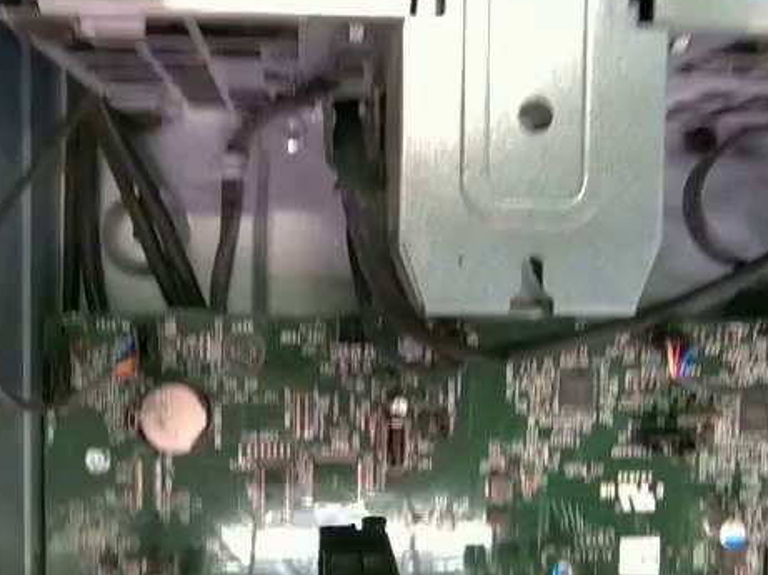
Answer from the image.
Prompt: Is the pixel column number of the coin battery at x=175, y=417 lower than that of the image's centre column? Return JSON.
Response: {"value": "yes"}

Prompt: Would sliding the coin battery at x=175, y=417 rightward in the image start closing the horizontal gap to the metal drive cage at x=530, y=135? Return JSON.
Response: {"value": "yes"}

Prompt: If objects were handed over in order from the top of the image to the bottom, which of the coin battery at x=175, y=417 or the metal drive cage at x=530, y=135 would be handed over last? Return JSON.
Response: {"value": "the coin battery"}

